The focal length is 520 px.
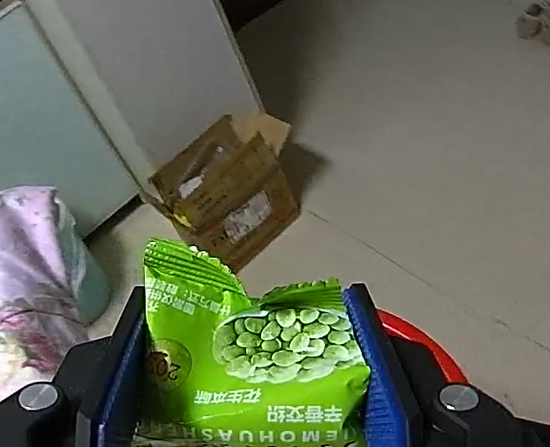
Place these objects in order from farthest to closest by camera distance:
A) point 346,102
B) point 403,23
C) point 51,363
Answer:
point 403,23 → point 346,102 → point 51,363

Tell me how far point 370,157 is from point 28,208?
3.296 ft

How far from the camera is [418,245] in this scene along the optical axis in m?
1.109

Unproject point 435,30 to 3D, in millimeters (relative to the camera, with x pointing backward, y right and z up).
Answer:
(-1658, 572, 665)

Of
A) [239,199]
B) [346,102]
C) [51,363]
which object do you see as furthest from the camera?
[346,102]

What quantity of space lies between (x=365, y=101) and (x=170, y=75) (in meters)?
0.667

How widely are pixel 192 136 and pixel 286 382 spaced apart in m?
1.136

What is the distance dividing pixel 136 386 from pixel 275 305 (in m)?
0.034

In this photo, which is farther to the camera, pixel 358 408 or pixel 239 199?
pixel 239 199

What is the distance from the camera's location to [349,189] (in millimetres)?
1292

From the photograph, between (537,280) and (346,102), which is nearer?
(537,280)

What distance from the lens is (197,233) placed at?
110.8 centimetres

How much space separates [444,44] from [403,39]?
15.7 centimetres

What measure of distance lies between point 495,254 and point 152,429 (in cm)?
105.2

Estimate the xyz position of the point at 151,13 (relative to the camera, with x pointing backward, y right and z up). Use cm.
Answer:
(-97.9, -25.5, 43.0)

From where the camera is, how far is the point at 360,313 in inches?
4.15

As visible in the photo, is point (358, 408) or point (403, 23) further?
point (403, 23)

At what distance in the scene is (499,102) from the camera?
1320 mm

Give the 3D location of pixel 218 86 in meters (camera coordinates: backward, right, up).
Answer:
(-1.173, -0.131, 0.320)

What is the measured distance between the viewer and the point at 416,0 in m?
1.841

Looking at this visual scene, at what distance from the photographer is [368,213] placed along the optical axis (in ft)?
4.000

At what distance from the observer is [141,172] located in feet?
4.159

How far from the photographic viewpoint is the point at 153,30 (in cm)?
100.2
